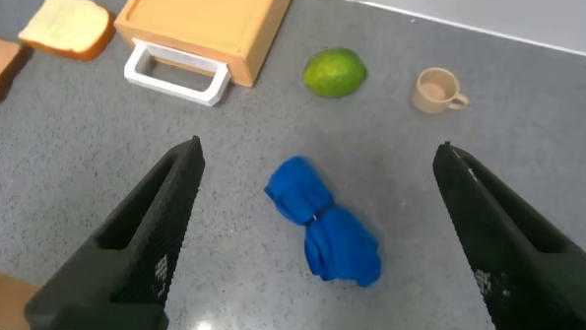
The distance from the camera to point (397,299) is 38.1cm.
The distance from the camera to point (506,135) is 44.0cm.
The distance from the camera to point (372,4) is 52.1cm.
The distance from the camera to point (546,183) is 41.6cm.
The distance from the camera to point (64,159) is 46.1cm.
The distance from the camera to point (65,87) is 50.0cm.
